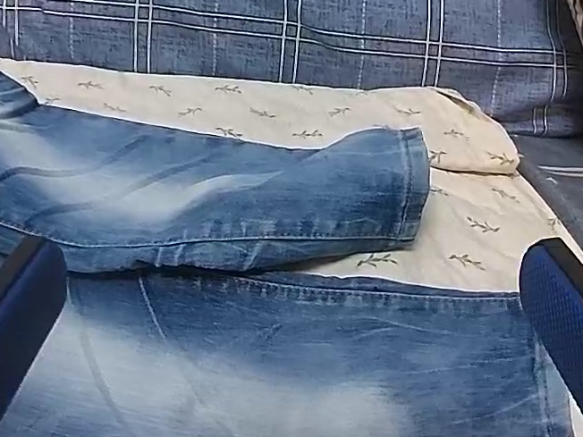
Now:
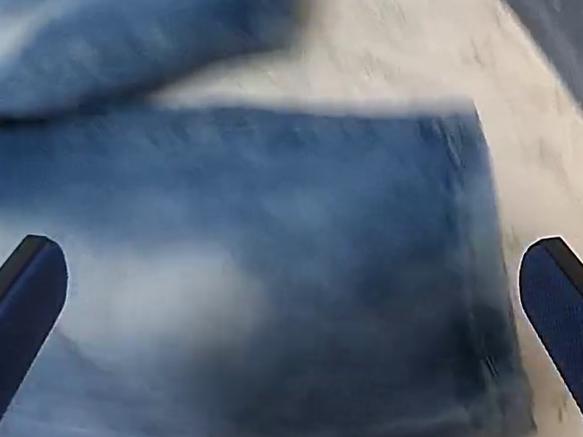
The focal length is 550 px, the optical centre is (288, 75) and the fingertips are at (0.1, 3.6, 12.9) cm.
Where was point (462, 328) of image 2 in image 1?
out of view
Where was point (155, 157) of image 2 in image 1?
[313, 314]
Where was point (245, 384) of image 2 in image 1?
out of view
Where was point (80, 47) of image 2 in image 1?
[257, 218]
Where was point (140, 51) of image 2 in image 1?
[308, 230]
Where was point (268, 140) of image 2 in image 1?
[401, 307]
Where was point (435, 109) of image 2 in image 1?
[518, 292]
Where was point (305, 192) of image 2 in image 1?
[430, 346]
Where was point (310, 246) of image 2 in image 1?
[435, 383]
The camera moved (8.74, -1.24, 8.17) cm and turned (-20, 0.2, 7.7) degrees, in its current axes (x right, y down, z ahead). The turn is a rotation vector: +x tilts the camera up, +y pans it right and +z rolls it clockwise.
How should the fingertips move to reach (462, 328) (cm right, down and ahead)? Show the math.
Match in image 1: out of view, so can't triangulate
Depth ≈ 20.1 cm
Right of the camera ≈ 7.2 cm
Down from the camera ≈ 10.4 cm
Offset = (right, down, depth) − fingertips = (7.2, 10.4, 20.1) − (0.1, 3.6, 12.9) = (7.1, 6.8, 7.2) cm
Between the fingers? no
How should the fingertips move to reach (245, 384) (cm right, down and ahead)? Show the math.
Match in image 1: out of view, so can't triangulate
Depth ≈ 18.5 cm
Right of the camera ≈ -1.6 cm
Down from the camera ≈ 11.8 cm
Offset = (right, down, depth) − fingertips = (-1.6, 11.8, 18.5) − (0.1, 3.6, 12.9) = (-1.7, 8.2, 5.6) cm
Between the fingers? no
